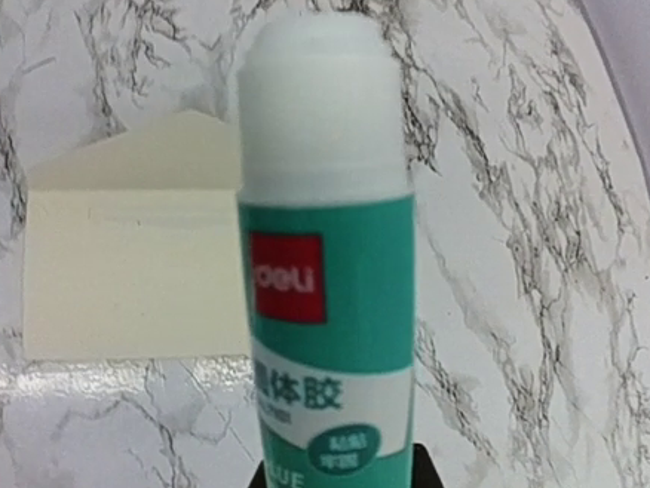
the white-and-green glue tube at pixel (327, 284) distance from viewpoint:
4.9 cm
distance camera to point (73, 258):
29.8 cm
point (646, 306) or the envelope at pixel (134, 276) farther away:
point (646, 306)
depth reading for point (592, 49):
51.9 cm
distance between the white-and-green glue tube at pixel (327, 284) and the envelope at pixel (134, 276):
28.5 cm
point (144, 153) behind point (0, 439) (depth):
7.2 cm
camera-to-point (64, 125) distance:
31.7 cm
